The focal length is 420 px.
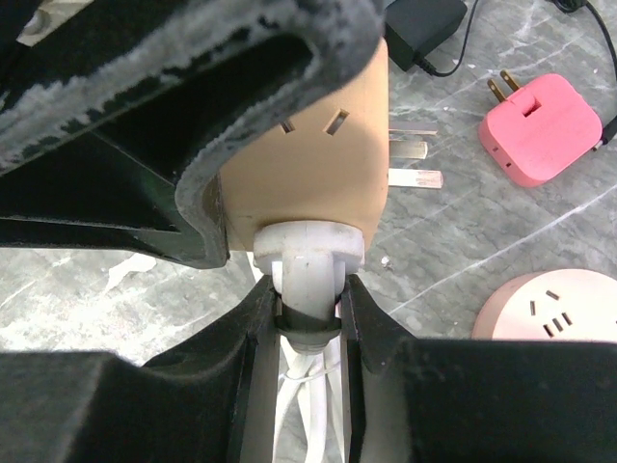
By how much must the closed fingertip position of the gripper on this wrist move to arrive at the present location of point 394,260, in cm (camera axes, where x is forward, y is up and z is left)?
(10.4, 0.0, -5.0)

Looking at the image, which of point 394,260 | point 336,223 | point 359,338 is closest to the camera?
point 359,338

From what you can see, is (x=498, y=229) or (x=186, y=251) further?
(x=498, y=229)

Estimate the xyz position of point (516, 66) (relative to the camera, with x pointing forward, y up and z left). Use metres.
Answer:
(0.276, 0.113, -0.142)

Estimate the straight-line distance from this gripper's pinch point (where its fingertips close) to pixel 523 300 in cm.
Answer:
13.6

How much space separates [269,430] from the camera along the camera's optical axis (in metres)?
0.115

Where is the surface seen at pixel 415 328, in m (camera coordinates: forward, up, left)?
(0.246, -0.058, -0.064)

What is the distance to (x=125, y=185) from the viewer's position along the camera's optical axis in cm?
8.8

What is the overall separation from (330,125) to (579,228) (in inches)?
8.85

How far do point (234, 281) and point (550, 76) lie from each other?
0.779 feet

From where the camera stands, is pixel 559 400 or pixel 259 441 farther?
pixel 259 441

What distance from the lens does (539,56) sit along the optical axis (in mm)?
277

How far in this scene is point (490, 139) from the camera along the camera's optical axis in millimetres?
255

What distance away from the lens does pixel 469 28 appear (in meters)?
0.280

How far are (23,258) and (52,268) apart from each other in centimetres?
1.9

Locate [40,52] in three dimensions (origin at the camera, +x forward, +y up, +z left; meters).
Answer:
(0.055, 0.023, 0.034)

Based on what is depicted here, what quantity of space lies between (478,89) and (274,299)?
227 millimetres

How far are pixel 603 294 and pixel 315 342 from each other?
0.186m

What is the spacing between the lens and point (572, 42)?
0.915 ft

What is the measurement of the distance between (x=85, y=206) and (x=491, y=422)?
87mm

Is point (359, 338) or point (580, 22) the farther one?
point (580, 22)

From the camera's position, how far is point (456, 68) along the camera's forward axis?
26.3 centimetres

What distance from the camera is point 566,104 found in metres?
0.253

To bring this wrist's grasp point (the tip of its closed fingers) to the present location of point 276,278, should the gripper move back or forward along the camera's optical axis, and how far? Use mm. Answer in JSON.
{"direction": "back", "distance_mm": 28}

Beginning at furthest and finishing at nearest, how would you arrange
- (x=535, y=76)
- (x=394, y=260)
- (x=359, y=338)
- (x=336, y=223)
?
(x=535, y=76), (x=394, y=260), (x=336, y=223), (x=359, y=338)

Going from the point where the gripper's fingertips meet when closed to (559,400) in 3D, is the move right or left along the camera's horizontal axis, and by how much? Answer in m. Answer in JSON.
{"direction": "right", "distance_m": 0.017}

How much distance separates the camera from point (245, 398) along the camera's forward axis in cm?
7.9
